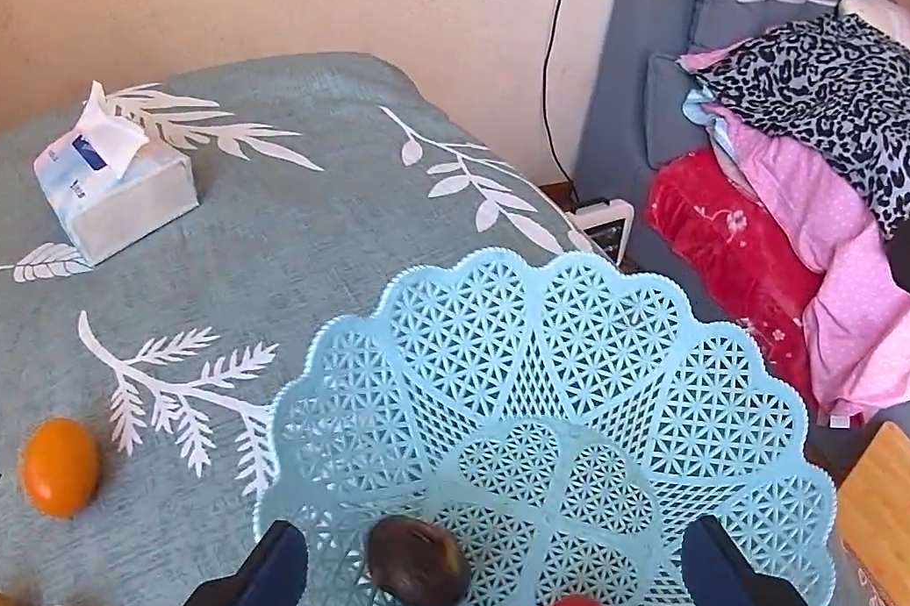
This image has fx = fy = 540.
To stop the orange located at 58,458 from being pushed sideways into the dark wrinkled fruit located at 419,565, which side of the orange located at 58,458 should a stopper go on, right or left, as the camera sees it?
right
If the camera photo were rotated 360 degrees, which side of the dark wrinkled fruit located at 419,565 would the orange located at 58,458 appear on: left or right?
left
